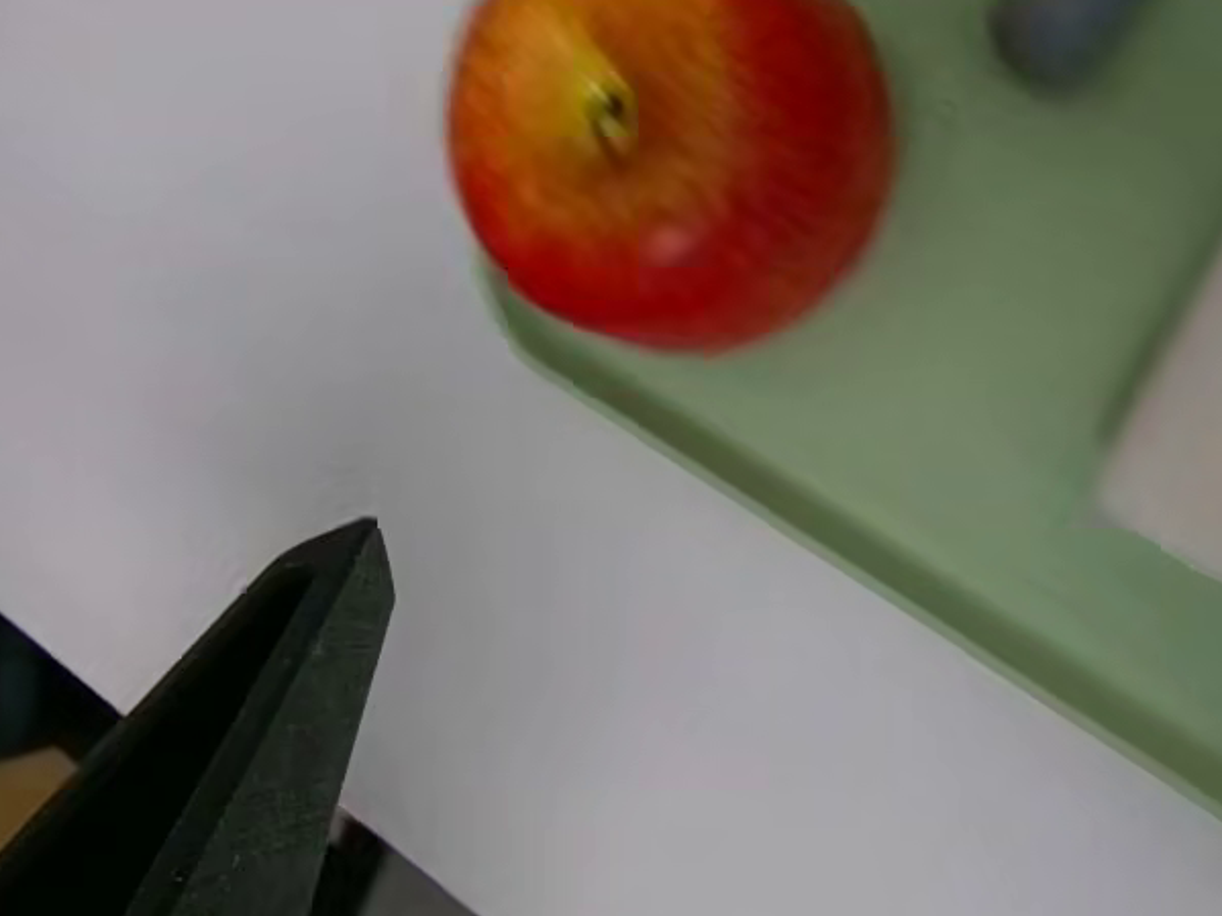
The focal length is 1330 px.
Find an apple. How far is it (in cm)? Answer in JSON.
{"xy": [674, 147], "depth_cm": 21.4}
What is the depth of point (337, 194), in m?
0.329
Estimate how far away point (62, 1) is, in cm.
35.4
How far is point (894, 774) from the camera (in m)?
0.295
